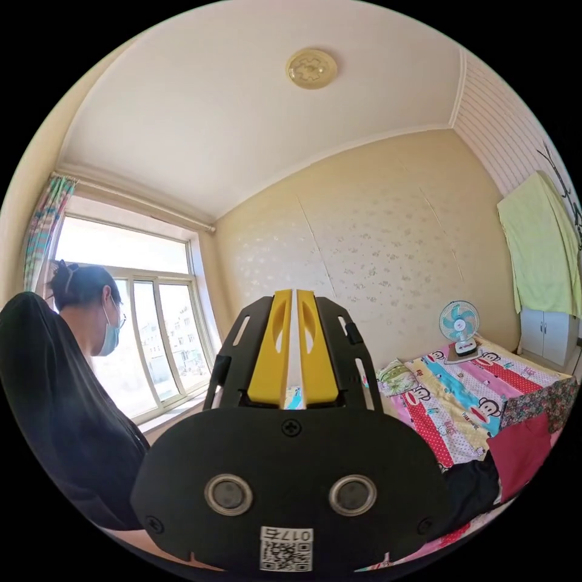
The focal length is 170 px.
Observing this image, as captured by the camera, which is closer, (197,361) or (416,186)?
(416,186)

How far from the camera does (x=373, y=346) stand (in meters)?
1.621

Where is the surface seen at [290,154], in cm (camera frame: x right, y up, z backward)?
(1.7, 183.8, -175.9)

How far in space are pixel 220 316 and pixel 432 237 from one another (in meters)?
2.748

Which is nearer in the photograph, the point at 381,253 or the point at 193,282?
the point at 381,253

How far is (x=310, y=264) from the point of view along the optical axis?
192.4cm

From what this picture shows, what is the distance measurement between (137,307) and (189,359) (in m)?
0.868

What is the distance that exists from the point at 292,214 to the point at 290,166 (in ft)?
2.529

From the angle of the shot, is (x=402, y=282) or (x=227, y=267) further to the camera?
(x=227, y=267)

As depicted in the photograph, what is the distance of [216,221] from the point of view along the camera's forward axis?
2620 millimetres

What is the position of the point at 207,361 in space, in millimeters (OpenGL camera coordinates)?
(-1086, -866, -2033)

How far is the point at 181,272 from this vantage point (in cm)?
215.6

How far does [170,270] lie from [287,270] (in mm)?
1620

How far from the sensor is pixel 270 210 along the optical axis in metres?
2.157

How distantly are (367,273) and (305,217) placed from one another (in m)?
1.002

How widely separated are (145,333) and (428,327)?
9.709 ft

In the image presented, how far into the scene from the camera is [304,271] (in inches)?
76.84

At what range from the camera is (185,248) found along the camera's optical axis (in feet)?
7.703

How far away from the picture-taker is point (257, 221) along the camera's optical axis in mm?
2239

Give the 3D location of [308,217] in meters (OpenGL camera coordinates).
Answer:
(0.237, 0.956, -1.933)

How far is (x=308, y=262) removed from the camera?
76.16 inches
